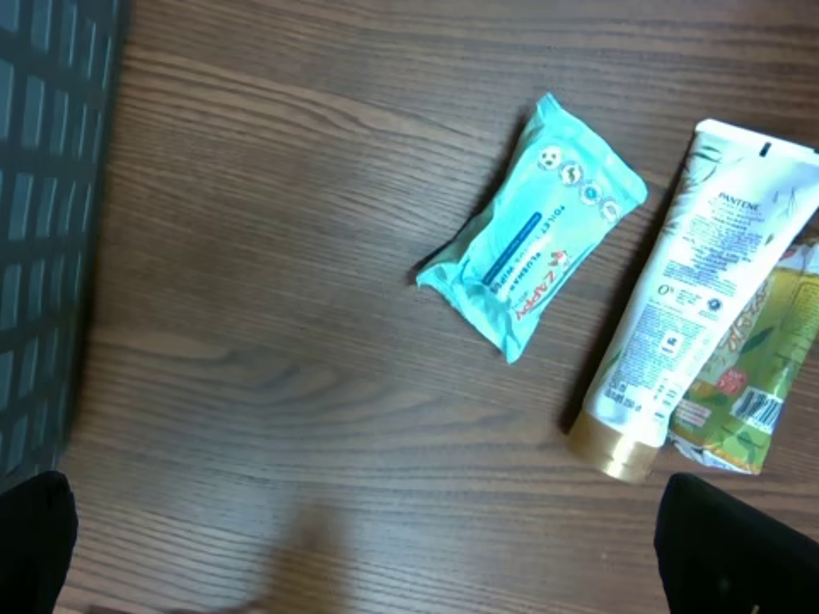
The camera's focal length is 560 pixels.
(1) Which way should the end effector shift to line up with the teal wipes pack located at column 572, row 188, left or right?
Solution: Right.
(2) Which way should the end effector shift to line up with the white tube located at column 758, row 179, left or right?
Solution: Right.
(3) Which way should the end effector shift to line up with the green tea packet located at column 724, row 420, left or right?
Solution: Right.
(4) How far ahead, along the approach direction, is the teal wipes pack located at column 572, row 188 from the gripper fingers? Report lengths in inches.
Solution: Approximately 9.1 in.
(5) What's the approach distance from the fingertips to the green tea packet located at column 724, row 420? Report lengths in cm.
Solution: Approximately 17.4 cm.
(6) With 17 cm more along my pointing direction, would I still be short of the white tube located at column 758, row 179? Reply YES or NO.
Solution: YES.
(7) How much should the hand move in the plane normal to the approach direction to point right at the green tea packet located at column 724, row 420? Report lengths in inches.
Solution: 8.0 in to the right, 4.6 in down.
